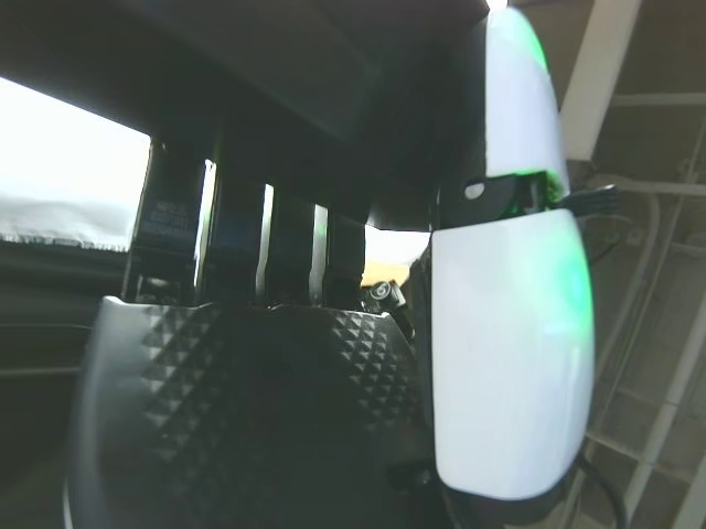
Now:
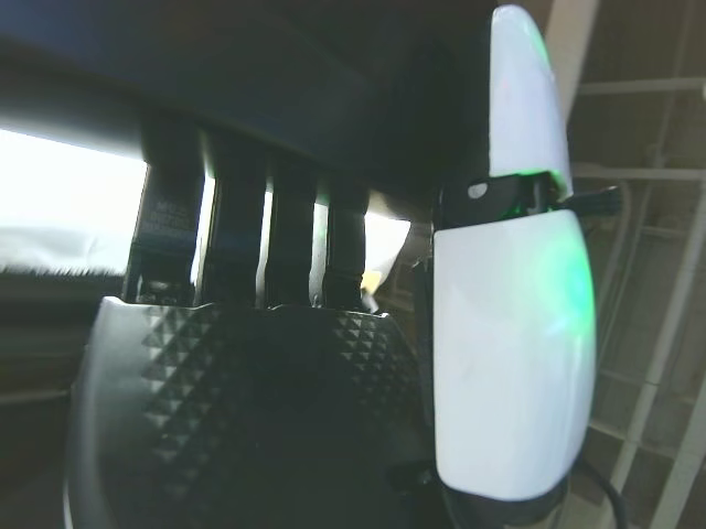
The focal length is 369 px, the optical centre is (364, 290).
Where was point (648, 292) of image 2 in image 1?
[672, 310]
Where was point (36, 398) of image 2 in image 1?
[68, 369]
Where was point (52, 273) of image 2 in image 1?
[95, 247]
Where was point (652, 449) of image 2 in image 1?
[668, 471]
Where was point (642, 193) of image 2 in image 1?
[673, 209]
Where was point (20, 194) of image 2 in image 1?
[72, 169]
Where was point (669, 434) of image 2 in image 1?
[686, 458]
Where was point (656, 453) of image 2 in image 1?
[672, 476]
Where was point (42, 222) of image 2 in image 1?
[90, 197]
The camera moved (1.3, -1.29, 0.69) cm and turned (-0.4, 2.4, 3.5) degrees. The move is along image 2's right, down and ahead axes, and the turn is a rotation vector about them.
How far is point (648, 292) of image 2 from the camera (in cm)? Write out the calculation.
In image 1: (672, 310)
Lens distortion: too large to triangulate
Depth ≈ 189.0 cm
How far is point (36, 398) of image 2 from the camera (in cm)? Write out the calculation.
In image 1: (68, 369)
Lens distortion: too large to triangulate
Depth ≈ 46.0 cm
